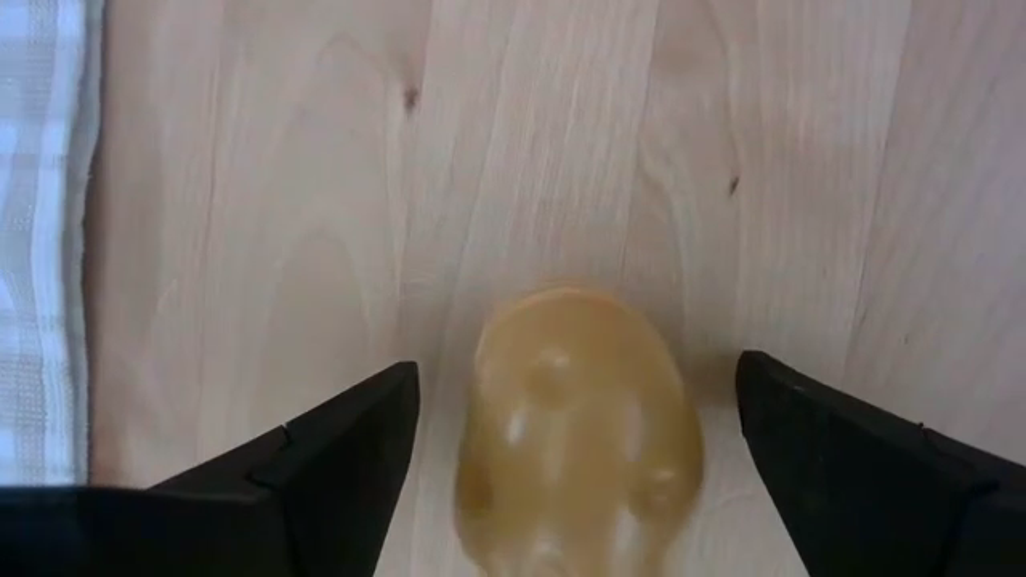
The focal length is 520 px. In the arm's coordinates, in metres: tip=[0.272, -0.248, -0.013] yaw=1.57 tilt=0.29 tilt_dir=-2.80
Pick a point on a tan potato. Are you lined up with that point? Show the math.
Tan potato: pixel (579, 425)
Going straight down, the gripper lands at: (565, 384)
Error right in the image ≈ 0.003 m
Error up in the image ≈ -0.004 m
Image right, in the arm's axes = (cos(yaw), sin(yaw)) = (cos(1.57), sin(1.57)) = (0.001, 1.000)
Image up, in the arm's axes = (-sin(yaw), cos(yaw)) = (-1.000, 0.001)
Move = error right * image right + error up * image up = 0.003 * (0.001, 1.000) + (-0.004) * (-1.000, 0.001) = (0.004, 0.003) m
New position = tip + move = (0.272, -0.248) + (0.004, 0.003) = (0.276, -0.245) m
Distance to move = sqrt(0.004^2 + 0.003^2) = 0.005 m
Lined up (within 0.02 m)? 0.005 < 0.02, so yes
